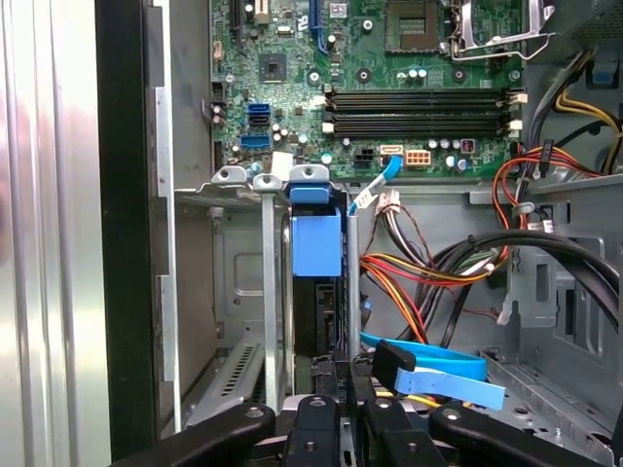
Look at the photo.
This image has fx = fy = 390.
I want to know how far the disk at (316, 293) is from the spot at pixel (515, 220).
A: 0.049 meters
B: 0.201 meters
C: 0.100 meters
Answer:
B
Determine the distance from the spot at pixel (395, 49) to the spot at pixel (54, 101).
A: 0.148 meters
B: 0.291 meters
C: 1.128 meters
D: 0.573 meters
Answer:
B
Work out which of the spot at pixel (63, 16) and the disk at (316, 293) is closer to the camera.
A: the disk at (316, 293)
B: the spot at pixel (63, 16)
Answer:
A
